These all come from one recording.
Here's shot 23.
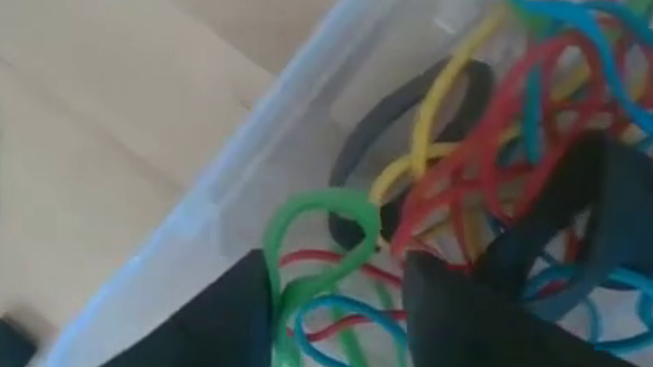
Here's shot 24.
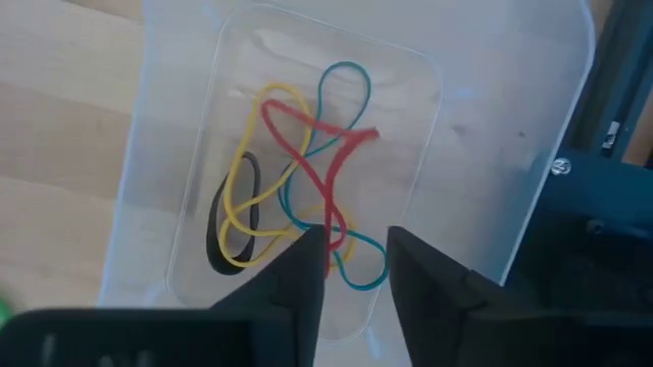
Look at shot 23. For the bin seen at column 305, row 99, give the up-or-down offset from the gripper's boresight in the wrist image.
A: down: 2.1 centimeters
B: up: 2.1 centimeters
B
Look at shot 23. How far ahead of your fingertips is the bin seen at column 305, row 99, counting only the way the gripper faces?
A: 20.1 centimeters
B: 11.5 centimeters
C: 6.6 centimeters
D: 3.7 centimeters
C
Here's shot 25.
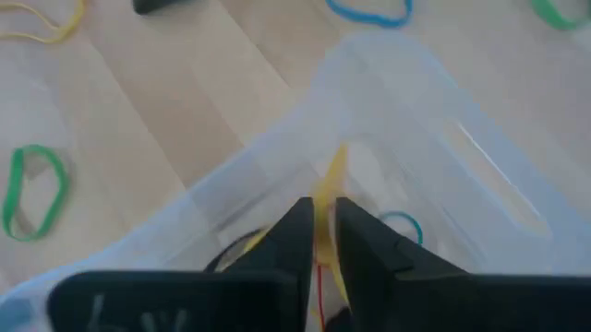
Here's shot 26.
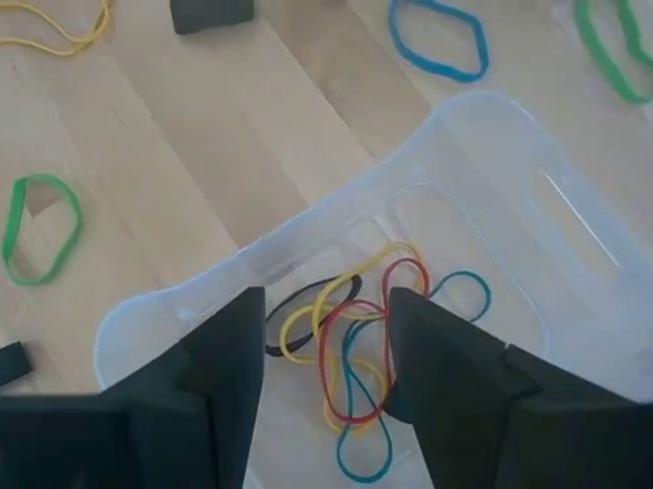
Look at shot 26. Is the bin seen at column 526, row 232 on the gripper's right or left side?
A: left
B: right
B
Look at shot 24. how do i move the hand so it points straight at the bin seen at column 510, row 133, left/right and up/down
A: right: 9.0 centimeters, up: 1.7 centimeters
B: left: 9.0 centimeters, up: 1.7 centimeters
A
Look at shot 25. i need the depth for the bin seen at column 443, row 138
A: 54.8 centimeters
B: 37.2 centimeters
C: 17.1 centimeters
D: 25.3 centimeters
C
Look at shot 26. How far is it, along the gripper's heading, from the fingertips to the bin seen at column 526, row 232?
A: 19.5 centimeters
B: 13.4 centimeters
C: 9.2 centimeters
B
